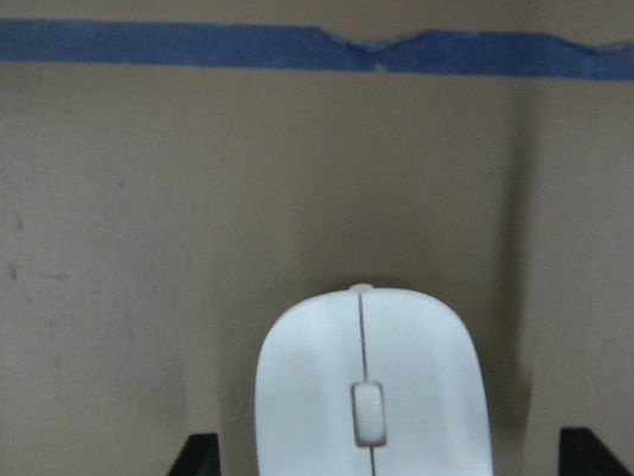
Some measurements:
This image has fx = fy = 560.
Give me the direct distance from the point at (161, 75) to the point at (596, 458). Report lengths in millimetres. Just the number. 137
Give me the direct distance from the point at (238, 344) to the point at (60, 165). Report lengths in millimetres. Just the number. 66
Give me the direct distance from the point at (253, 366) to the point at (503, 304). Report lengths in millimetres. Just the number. 70
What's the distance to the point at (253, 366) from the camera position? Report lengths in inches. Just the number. 6.2
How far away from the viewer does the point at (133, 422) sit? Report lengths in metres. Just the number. 0.165
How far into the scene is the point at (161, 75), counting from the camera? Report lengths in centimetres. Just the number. 14.1
